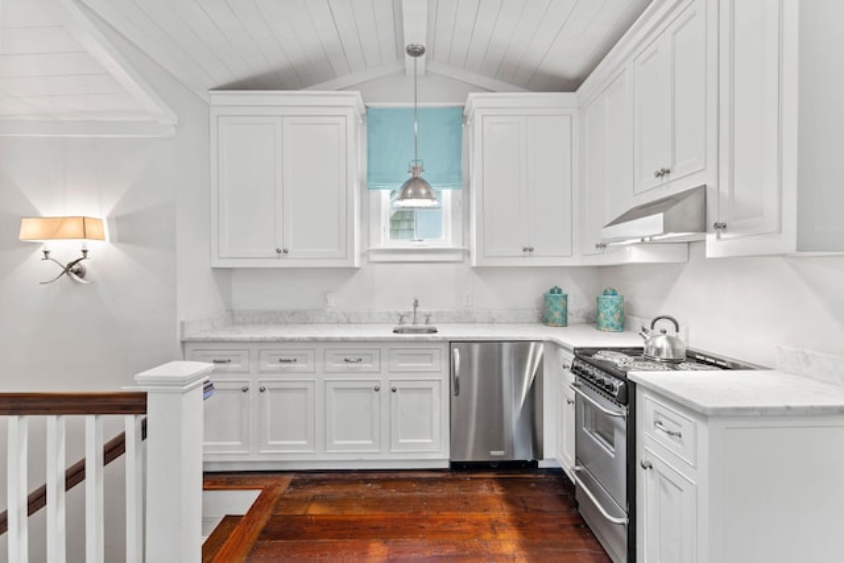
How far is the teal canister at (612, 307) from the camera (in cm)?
314.3
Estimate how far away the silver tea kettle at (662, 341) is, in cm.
215.2
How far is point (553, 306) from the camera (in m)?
3.404
